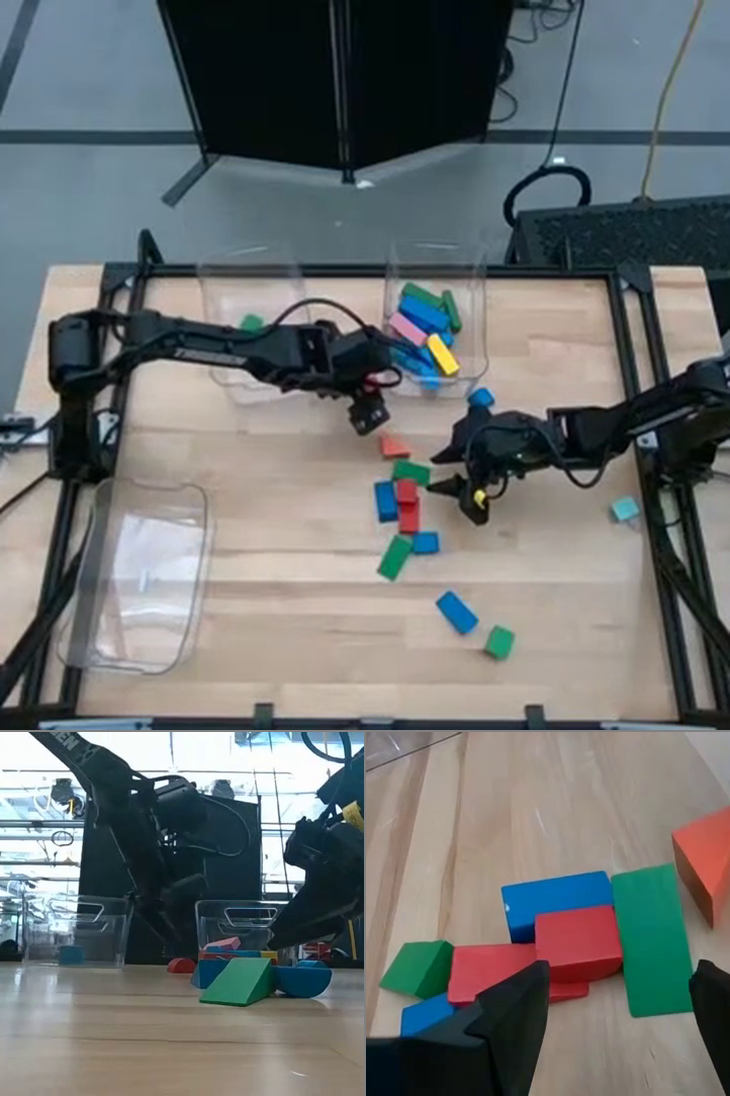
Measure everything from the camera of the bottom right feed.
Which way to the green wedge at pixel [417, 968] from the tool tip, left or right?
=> left
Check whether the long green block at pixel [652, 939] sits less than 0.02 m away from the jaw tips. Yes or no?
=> No.
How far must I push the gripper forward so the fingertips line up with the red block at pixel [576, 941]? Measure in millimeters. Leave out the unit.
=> 39
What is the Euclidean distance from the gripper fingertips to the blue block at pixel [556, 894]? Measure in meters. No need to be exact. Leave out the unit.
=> 0.08
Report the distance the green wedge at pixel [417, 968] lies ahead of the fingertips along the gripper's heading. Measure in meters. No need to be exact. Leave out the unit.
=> 0.06
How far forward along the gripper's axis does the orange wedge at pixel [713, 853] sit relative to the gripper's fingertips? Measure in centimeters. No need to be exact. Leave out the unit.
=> 5
